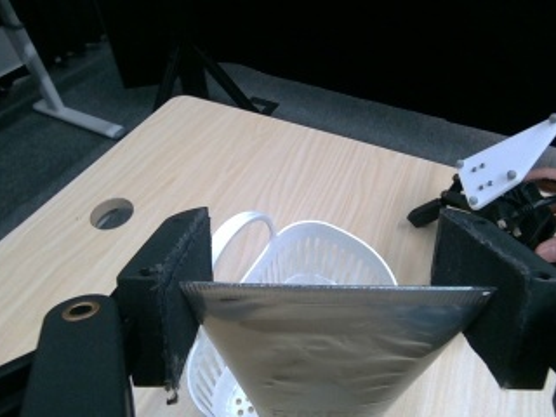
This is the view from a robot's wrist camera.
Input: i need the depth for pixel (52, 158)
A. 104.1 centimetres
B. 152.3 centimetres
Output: B. 152.3 centimetres
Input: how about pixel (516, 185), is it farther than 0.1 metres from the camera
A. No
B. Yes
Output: B. Yes
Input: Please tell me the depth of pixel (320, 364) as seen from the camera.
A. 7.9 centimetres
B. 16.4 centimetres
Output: A. 7.9 centimetres
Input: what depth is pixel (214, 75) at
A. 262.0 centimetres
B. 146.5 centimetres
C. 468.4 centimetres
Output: B. 146.5 centimetres
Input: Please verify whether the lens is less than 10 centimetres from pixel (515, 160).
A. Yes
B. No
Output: B. No
